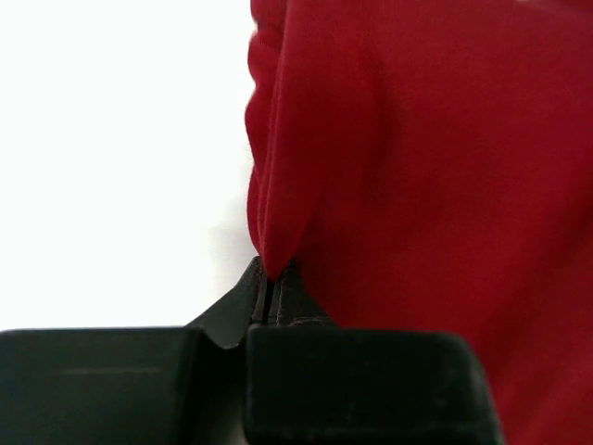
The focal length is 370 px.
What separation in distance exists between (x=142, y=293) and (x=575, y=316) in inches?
9.11

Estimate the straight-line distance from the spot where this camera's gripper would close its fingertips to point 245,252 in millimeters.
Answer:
63

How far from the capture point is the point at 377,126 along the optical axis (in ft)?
0.478

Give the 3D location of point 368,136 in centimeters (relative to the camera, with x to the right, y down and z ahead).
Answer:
(3.2, -3.6, 14.6)

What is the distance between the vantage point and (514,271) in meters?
0.157

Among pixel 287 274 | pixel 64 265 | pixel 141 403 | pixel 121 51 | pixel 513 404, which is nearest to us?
pixel 141 403

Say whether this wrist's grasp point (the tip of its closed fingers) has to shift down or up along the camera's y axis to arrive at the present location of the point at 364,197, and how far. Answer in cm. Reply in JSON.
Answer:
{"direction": "up", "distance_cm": 2.8}

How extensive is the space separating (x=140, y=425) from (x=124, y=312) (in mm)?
234

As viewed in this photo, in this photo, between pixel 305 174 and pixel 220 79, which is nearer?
pixel 305 174

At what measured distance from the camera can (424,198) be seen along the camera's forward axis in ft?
0.498

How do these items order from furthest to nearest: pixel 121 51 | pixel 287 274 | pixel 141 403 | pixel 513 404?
pixel 121 51 → pixel 513 404 → pixel 287 274 → pixel 141 403

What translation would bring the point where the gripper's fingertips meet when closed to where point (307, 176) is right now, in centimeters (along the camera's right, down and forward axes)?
(1.2, -3.5, -1.2)

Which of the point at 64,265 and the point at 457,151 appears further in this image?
the point at 64,265

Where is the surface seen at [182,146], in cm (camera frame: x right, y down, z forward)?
(-6.0, -4.5, 20.3)

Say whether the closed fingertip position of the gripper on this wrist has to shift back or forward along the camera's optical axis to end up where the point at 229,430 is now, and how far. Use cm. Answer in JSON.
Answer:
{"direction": "back", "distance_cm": 9.3}

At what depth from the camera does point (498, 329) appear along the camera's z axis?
16.4 cm

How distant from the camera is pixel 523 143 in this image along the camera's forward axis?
14.7 cm

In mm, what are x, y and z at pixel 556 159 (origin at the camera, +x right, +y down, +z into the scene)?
(109, -27, 147)

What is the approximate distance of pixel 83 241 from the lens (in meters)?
0.234

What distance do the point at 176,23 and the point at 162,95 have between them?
3.7 centimetres

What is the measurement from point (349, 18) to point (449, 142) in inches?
2.46

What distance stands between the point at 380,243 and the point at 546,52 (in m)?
0.097

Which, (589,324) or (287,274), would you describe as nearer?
(287,274)

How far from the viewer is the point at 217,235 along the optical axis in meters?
0.210

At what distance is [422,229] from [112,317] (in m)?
0.205

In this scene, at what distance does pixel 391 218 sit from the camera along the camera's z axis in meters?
0.153

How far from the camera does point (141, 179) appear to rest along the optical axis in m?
0.214
